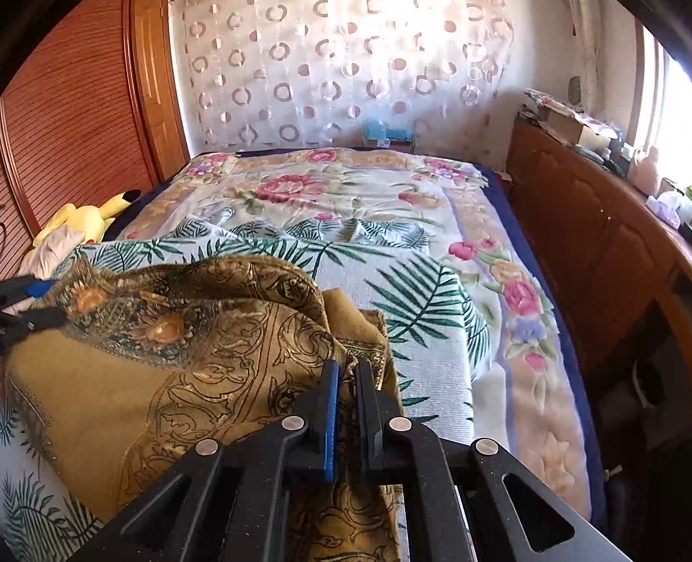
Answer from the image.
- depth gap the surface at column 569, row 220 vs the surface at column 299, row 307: 83.2 centimetres
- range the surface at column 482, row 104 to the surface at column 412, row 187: 103.0 centimetres
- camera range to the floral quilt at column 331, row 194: 104.3 centimetres
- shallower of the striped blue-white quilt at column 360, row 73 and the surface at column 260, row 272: no striped blue-white quilt in this image
